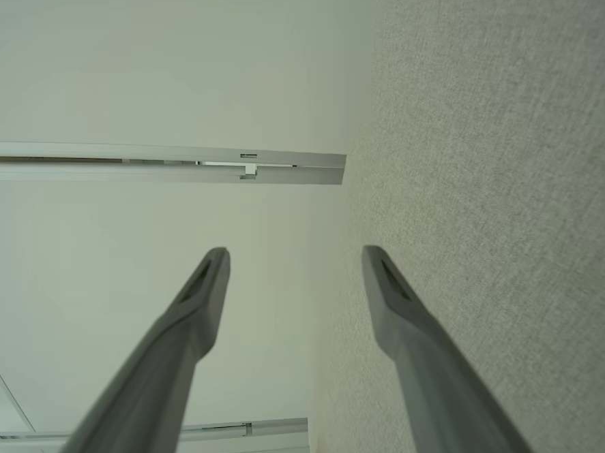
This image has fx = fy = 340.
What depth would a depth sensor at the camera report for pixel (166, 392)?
6.5 cm
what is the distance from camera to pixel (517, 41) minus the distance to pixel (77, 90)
-45.7 cm
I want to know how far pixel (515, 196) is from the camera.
16.2 cm
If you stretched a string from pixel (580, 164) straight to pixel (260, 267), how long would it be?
79.2 cm
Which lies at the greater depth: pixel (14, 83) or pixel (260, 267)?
pixel (260, 267)
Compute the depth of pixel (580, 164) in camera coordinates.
13.2 cm
